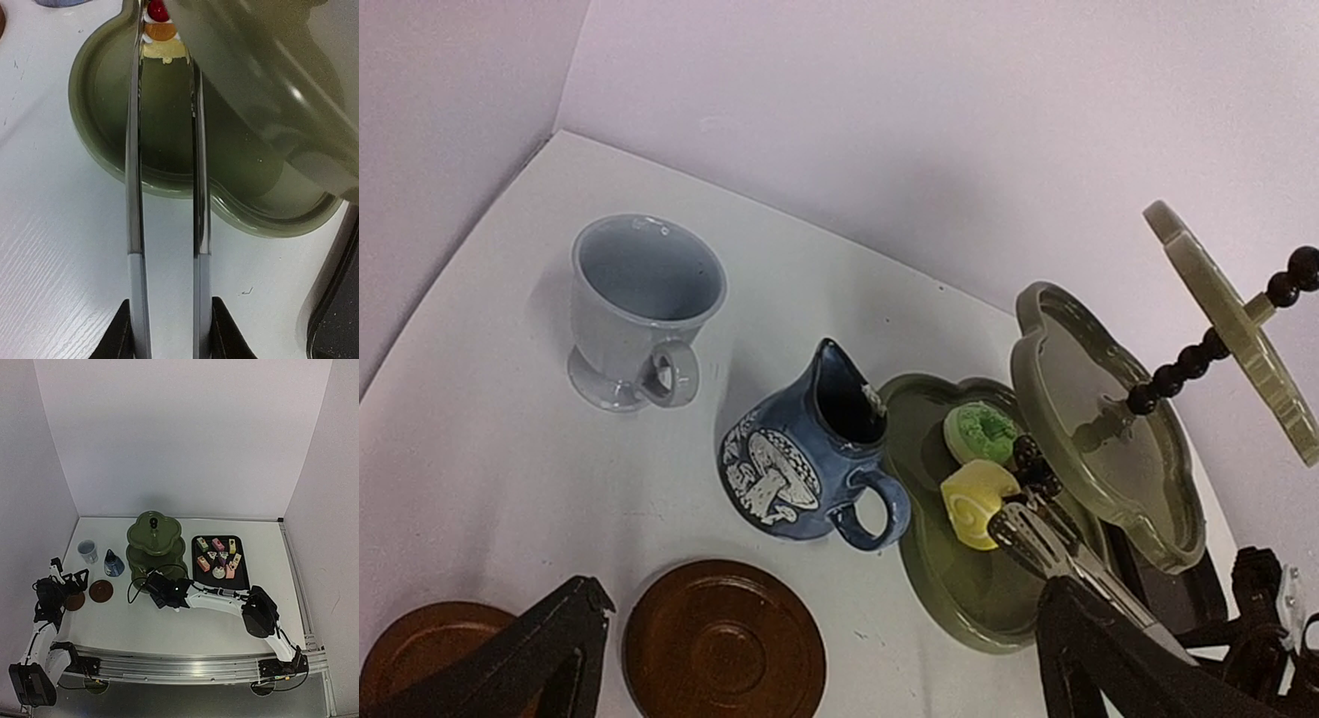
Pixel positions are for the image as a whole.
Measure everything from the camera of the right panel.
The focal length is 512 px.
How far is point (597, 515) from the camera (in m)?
0.252
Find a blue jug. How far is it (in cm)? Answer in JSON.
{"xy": [811, 450], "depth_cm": 26.6}
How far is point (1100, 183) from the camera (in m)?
0.538
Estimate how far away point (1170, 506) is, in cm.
30.8
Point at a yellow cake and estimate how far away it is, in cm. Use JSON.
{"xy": [977, 501], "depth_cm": 32.6}
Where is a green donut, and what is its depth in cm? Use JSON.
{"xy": [982, 432], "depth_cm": 41.3}
